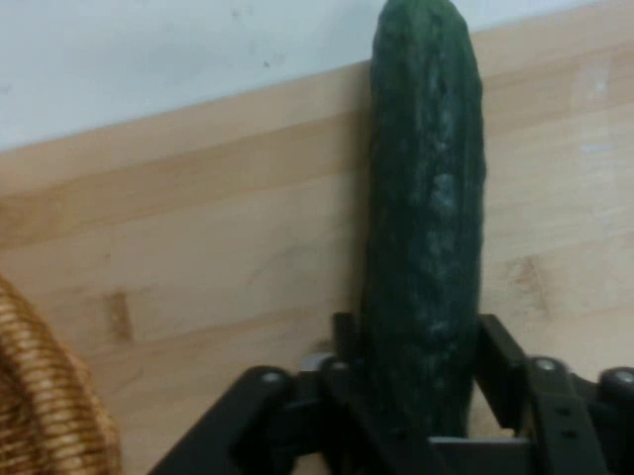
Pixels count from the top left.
Q1. Tell me how far into the scene the spot at 162,371 sits, measured from the camera. Round it. Say it as you would aloud.
A1. Eight inches.

Q2. Is the camera more than 20 inches away from the spot at 217,328?
A2. No.

Q3. How far does the board at 199,257 lie from the point of view of this shot? Round it. Say it as you would aloud.
A3. Nine inches.

Q4. Depth to the spot at 8,179, please. Round it. Say it as you would aloud.
A4. Nine inches.

Q5. Next, the distance between the board at 199,257 and the spot at 494,158. Round it. Say it as you would aloud.
A5. Four inches.

Q6. Quick one: depth of the spot at 225,296? Round it. Say it as you would aloud.
A6. Eight inches.

Q7. Give the depth of the spot at 128,201 relative to the camera. Round it. Say it as you would aloud.
A7. Nine inches.

